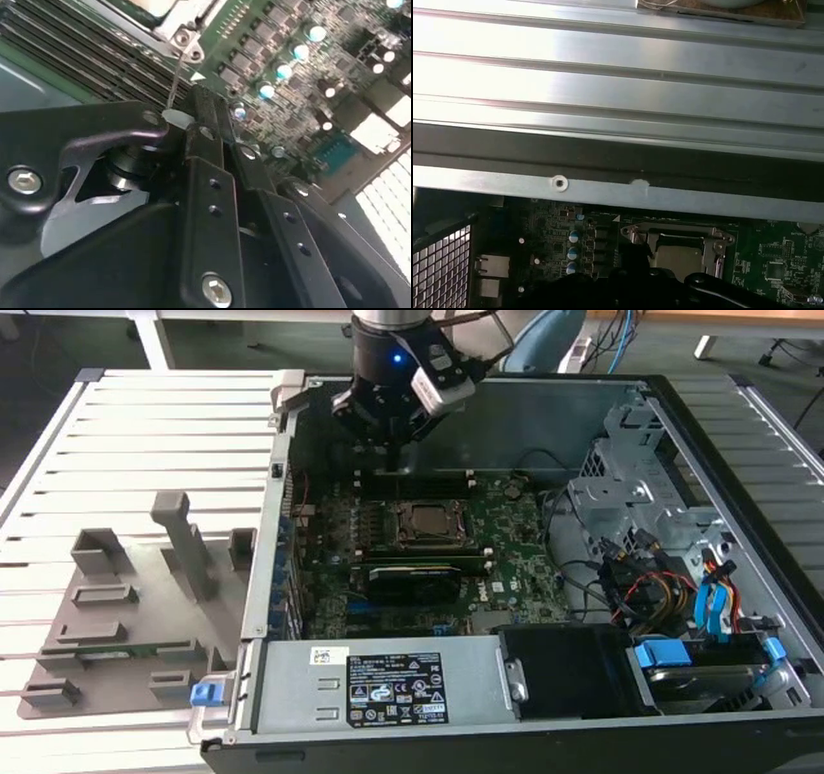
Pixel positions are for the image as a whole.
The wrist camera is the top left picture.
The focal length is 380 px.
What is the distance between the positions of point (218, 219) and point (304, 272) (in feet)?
0.066

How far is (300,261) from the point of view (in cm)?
8.1

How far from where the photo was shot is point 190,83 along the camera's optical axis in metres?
0.221

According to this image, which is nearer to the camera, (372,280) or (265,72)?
(372,280)

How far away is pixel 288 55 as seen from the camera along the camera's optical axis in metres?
0.215

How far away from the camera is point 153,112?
0.113 m

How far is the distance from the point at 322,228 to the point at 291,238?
24mm

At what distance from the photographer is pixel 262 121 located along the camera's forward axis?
0.782 ft

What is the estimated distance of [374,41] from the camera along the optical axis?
0.668ft

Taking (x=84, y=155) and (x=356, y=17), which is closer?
(x=84, y=155)

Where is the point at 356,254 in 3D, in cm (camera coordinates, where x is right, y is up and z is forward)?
(3.9, -2.6, 10.1)

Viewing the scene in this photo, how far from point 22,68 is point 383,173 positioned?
0.704 ft

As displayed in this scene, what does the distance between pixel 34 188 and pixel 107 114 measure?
0.036m

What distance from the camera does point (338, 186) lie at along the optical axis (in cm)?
23.8

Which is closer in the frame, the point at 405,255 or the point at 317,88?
the point at 405,255

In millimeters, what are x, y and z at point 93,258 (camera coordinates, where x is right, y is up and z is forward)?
(-20, -19, 67)

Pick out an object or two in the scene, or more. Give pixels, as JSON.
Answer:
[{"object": "thin socket lever wire", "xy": [176, 77]}]

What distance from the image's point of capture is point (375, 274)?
0.314 feet
